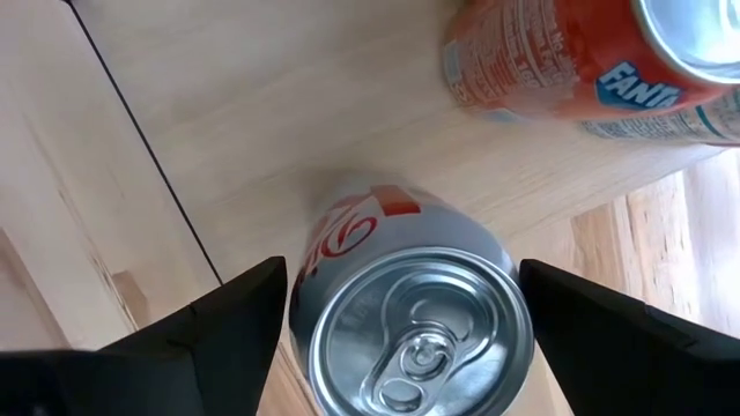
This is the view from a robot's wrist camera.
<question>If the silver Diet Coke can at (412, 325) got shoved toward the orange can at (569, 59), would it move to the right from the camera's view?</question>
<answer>yes</answer>
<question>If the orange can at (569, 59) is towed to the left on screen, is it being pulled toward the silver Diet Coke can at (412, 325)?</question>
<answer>yes</answer>
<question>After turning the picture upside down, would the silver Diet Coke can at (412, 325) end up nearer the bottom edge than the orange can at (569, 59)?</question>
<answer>no</answer>
